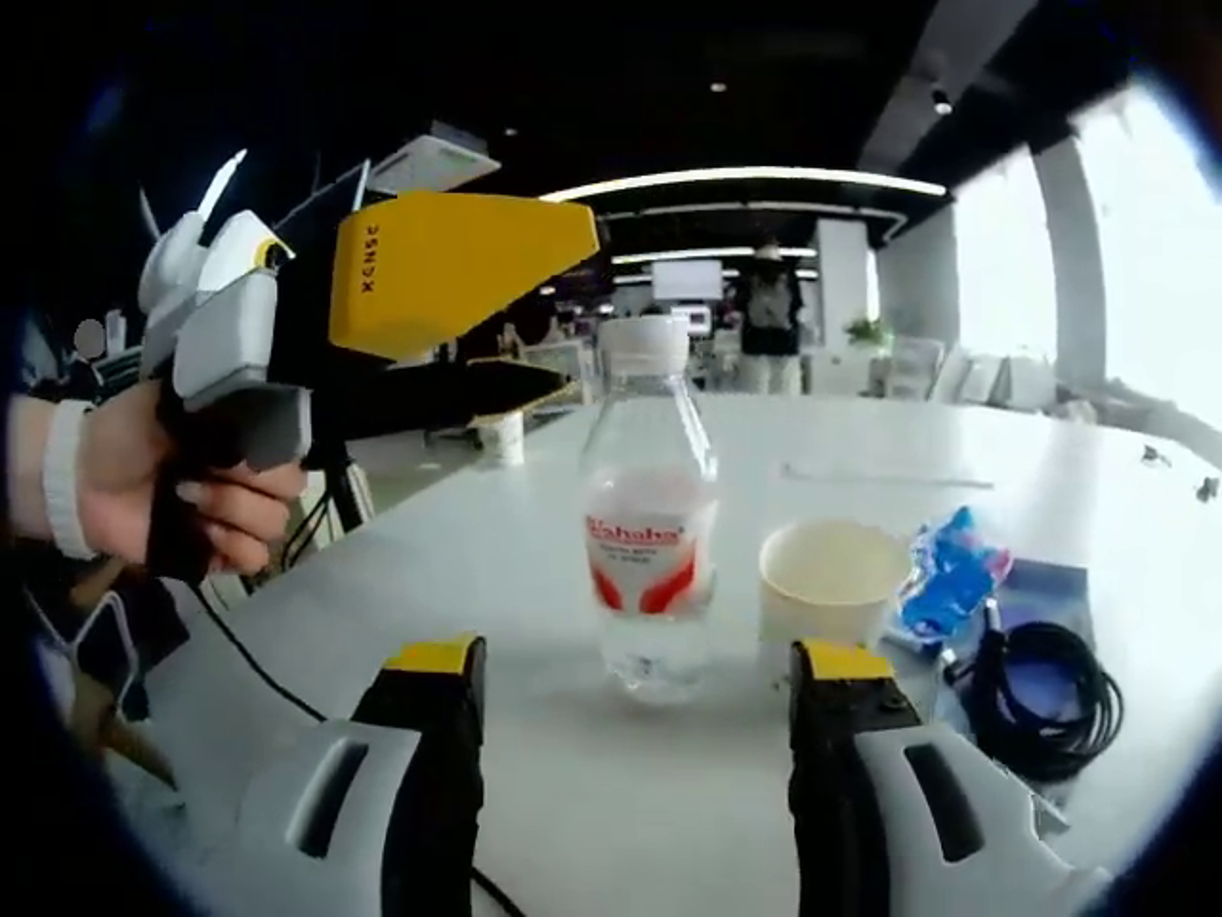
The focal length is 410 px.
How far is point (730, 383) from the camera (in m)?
3.055
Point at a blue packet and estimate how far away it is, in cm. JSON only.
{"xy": [948, 570], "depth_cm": 20.5}
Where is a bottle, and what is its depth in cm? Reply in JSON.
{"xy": [652, 526], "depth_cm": 14.1}
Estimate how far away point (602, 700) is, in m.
0.181
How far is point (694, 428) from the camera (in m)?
0.145
